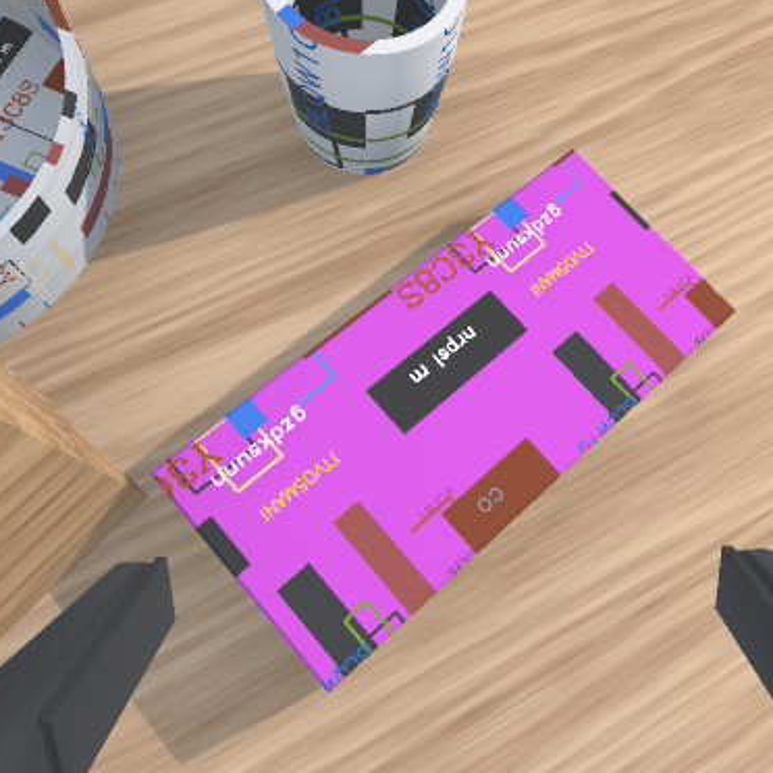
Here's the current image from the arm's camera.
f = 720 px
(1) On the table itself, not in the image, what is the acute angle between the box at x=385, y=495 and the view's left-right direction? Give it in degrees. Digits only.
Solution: 41
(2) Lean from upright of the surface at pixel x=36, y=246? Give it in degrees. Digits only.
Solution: 1
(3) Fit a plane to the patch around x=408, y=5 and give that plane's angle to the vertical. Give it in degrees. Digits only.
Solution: 5
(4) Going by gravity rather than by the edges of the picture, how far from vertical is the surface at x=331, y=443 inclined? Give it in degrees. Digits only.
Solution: 90
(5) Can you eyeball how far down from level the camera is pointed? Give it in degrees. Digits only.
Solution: 73
